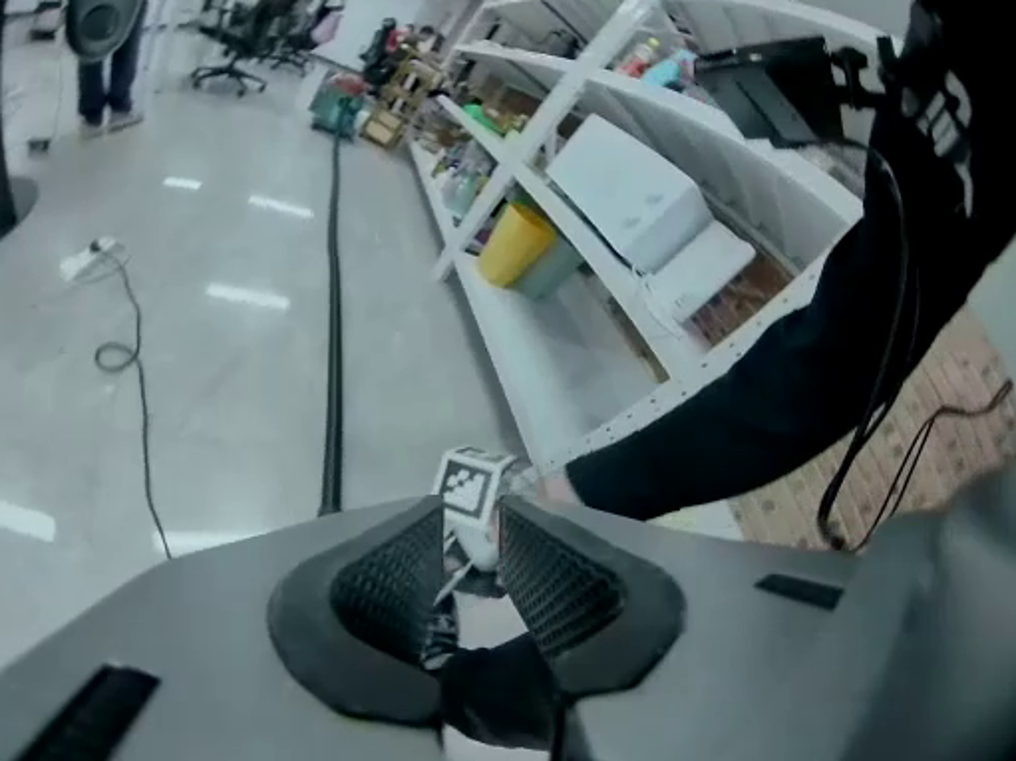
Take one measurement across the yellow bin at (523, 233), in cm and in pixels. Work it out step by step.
Real size ~ 19.2 cm
Opposite edges: (495, 229), (531, 263)
Apparent size = sqrt((531 - 495)**2 + (263 - 229)**2) = 50 px
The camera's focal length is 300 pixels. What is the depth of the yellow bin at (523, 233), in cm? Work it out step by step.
Depth = focal length * real size / apparent size = 300 * 19.2 / 50 = 115.2 cm
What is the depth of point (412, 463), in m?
0.762
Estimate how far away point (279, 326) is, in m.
0.771
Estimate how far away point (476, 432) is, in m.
0.937
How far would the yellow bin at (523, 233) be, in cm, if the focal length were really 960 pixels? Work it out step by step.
Depth = focal length * real size / apparent size = 960 * 19.2 / 50 = 368.6 cm
